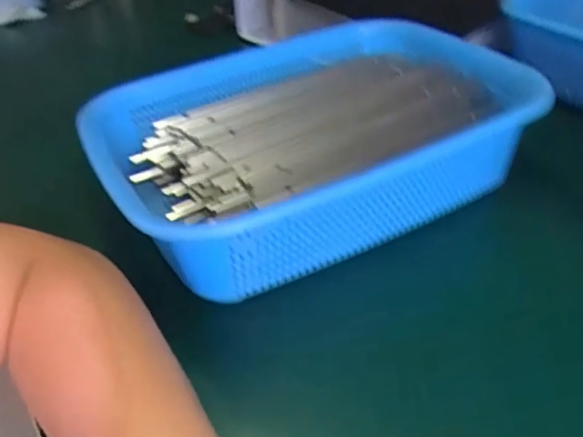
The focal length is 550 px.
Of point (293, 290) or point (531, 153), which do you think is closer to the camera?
point (293, 290)

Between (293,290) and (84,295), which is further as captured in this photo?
(293,290)

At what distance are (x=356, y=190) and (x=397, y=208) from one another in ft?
0.163

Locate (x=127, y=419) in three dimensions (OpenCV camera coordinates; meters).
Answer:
(-0.064, 0.079, 0.217)

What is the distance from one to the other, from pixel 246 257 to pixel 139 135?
16.8cm

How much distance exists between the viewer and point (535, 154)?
16.26 inches

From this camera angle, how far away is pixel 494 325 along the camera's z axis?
0.378 metres

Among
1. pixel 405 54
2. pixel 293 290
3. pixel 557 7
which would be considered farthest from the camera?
pixel 557 7

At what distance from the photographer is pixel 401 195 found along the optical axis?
1.053 feet

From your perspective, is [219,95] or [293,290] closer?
[293,290]

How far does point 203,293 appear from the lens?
1.064 feet

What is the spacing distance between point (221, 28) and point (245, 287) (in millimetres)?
447

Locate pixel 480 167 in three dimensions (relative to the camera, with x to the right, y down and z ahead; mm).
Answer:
(118, -32, 344)

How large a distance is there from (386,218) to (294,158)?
0.073 m

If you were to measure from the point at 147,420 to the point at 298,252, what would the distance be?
5.16 inches

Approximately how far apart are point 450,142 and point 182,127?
19.7 centimetres

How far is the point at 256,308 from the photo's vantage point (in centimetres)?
33.7

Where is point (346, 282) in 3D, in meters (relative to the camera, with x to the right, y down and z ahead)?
(0.036, 0.042, 0.355)

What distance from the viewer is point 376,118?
382 millimetres

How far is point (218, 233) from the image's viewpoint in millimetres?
270

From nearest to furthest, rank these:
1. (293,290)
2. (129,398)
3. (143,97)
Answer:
(129,398) → (293,290) → (143,97)

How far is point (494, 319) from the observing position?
37.7cm

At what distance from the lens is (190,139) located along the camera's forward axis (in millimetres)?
397
